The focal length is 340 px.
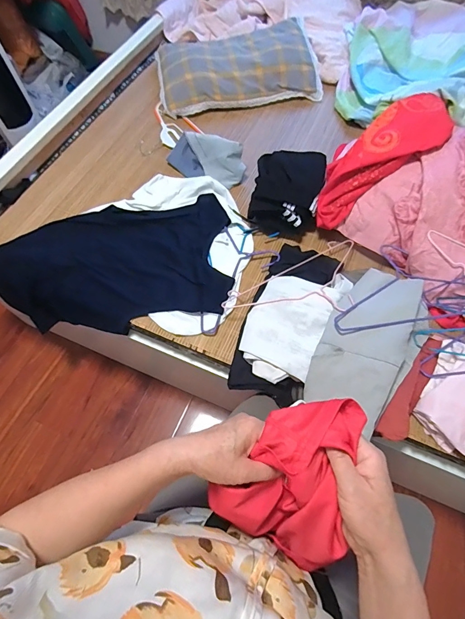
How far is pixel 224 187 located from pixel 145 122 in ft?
1.365

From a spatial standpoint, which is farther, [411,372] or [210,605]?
[411,372]

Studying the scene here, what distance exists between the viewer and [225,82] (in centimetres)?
109.1

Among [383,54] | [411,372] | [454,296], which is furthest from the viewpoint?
[383,54]

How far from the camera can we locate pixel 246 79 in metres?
1.109

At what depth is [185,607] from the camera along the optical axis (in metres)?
0.271

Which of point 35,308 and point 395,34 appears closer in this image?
point 35,308

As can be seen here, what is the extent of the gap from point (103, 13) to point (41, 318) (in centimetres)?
172.0

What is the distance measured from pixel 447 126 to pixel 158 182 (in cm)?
72.8

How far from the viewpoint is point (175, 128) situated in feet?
3.676

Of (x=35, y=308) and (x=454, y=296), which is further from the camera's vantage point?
(x=35, y=308)

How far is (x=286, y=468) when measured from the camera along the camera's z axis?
14.05 inches

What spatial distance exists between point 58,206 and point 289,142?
2.336ft

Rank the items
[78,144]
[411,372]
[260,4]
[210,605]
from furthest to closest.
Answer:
[260,4] → [78,144] → [411,372] → [210,605]

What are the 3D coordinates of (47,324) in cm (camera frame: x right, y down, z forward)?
(-49.7, 3.9, 92.4)

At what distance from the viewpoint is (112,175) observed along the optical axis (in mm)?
1016

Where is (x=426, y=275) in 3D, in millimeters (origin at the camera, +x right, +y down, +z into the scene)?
(441, -76, 780)

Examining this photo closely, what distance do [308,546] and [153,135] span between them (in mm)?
1120

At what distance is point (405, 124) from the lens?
2.630 ft

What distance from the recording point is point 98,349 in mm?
1167

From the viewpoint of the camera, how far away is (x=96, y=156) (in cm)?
105.1

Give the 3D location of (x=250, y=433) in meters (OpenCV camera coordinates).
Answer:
(0.020, 0.138, 0.380)

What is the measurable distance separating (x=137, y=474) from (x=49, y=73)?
7.154 feet
